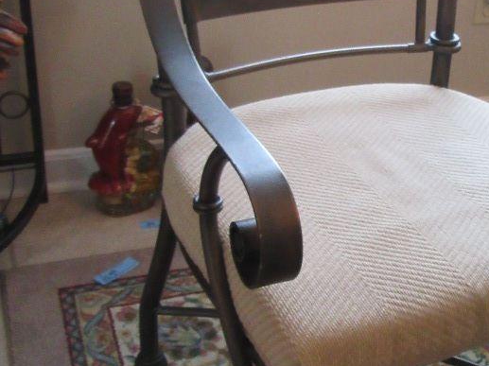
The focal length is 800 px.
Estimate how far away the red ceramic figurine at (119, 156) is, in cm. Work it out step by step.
Edge pixels: (124, 81), (124, 216)
Real size ≈ 26.5 cm
Size in the image = 216 − 81 = 135 px
Distance from the camera = focal length × real size / size in the image = 800 × 26.5 / 135 = 157.0 cm
